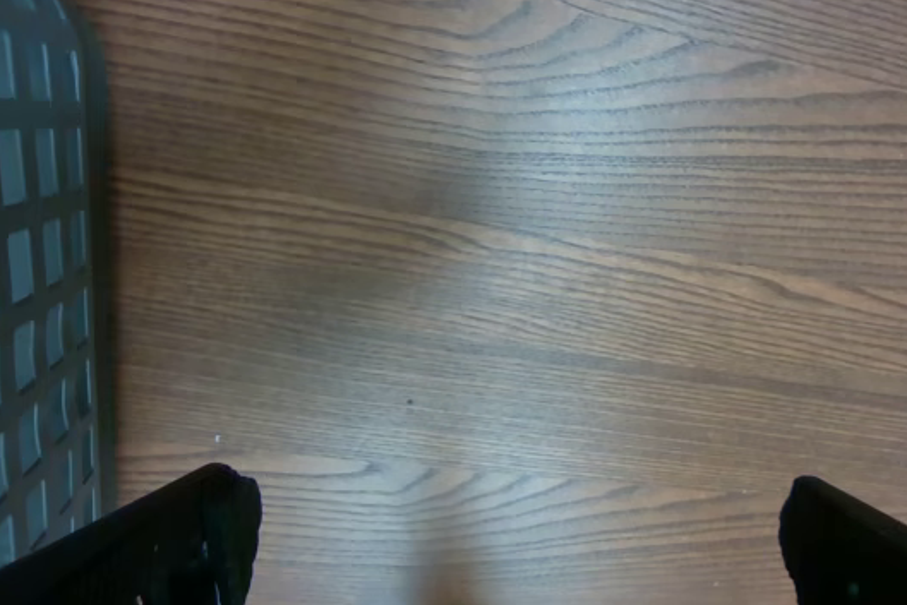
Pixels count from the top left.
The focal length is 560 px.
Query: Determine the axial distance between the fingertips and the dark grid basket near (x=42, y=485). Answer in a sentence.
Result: Along the gripper's pointing direction, the dark grid basket near (x=42, y=485) lies ahead of the fingertips by 10.6 cm.
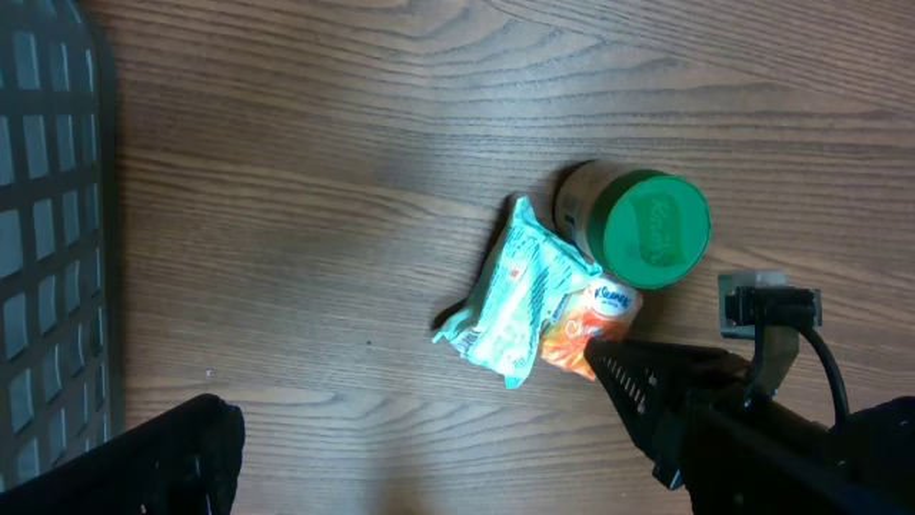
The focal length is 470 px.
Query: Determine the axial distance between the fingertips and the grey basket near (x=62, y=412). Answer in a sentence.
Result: Along the gripper's pointing direction, the grey basket near (x=62, y=412) lies ahead of the fingertips by 10.4 cm.
